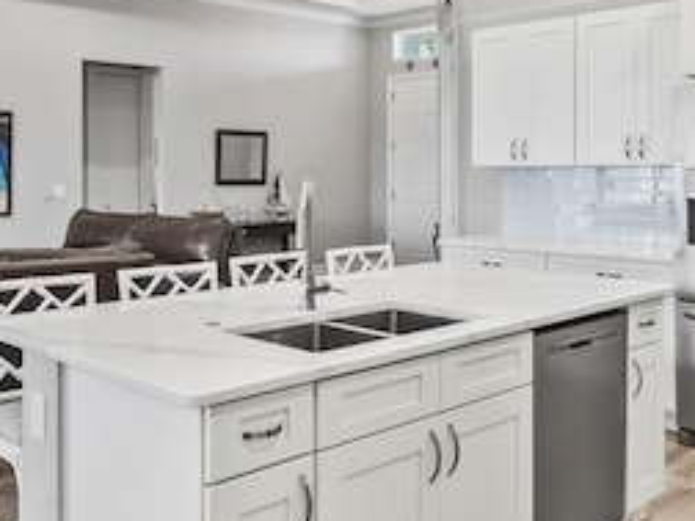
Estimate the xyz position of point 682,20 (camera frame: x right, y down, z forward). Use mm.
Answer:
(1642, -1184, 4188)

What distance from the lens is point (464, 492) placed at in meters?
2.45

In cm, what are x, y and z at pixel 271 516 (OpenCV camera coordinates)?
(-17, 55, 192)

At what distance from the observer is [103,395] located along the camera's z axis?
205 cm

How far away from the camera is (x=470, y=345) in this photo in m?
2.43

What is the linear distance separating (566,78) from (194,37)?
4838mm

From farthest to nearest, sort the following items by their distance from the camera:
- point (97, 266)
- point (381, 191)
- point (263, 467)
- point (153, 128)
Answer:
1. point (381, 191)
2. point (153, 128)
3. point (97, 266)
4. point (263, 467)

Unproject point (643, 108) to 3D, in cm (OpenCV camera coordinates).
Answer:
(164, -85, 476)

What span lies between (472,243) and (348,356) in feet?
11.2

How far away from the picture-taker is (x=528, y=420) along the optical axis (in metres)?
2.67

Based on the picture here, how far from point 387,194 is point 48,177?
14.0ft

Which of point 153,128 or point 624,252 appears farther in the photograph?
point 153,128

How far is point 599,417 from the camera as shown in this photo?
9.82 ft

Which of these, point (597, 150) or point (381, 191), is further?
point (381, 191)

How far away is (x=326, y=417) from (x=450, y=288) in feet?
4.48

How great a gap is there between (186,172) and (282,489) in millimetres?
7197

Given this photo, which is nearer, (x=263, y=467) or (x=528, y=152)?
(x=263, y=467)

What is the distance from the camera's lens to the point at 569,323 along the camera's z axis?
2.86 m

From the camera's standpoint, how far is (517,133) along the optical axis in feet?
17.5

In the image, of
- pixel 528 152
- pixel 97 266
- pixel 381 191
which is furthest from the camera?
pixel 381 191

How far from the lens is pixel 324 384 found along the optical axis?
6.63 feet

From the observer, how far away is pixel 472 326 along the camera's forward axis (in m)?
2.45

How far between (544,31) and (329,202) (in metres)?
5.30
